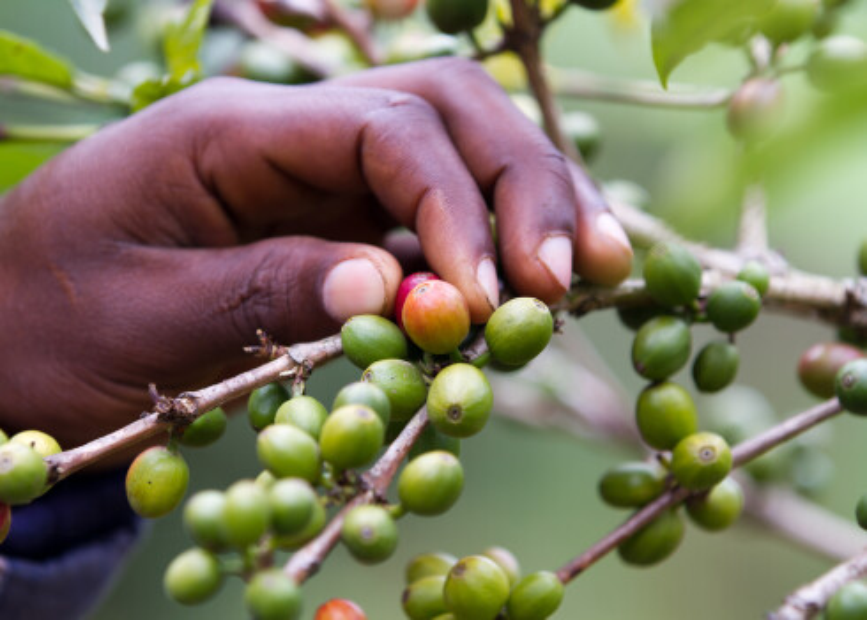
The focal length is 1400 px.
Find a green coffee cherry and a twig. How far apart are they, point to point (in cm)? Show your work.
Green coffee cherry: at (666, 415), depth ≈ 30.0 cm
Twig: at (191, 406), depth ≈ 25.9 cm
Gap in the image plane ≈ 9.5 cm
Depth gap = 30.0 − 25.9 = 4.1 cm
Distance = √(gap in the image plane² + depth gap²) = √(9.5² + 4.1²) = 10.3 cm
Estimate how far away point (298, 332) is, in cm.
31.9
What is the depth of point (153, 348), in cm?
33.5
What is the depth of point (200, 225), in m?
0.35
